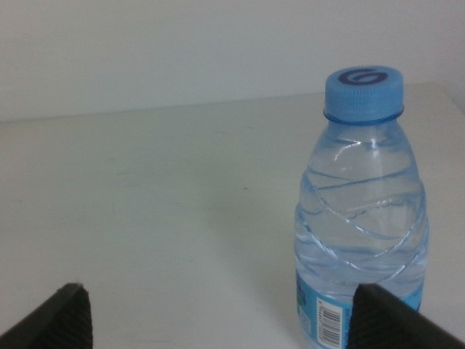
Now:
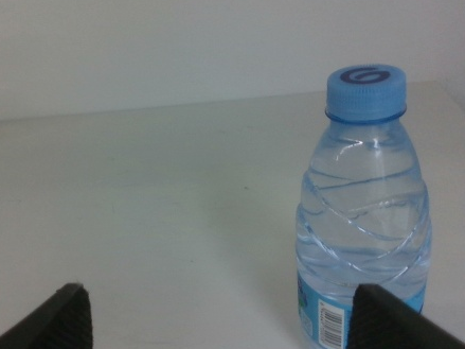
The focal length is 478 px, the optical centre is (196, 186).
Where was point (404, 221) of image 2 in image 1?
[401, 220]
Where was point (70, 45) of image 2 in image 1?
[71, 46]
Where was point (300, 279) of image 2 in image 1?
[299, 278]
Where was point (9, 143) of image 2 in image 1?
[9, 144]
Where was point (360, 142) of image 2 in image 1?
[358, 142]
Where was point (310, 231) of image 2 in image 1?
[309, 231]
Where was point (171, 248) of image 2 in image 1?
[171, 248]
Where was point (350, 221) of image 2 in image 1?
[348, 220]
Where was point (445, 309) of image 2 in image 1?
[443, 308]
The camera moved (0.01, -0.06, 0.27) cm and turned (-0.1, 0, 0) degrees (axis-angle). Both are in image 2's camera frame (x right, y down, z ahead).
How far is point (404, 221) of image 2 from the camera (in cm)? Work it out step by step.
Same point in image 1: (401, 220)
Lens distortion: small
With the camera's turn undone = (401, 220) rotated by (0.1, 0, 0) degrees = (401, 219)
Disparity in x = 401 - 404 = -3 px, too small to triangulate
Depth by eye ≈ 20.4 cm
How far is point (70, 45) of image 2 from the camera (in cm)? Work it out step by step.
Same point in image 1: (71, 46)
Lens distortion: small
With the camera's turn undone = (71, 46) rotated by (0.1, 0, 0) degrees = (71, 45)
Disparity in x = 71 - 70 = 1 px, too small to triangulate
Depth by eye ≈ 60.7 cm
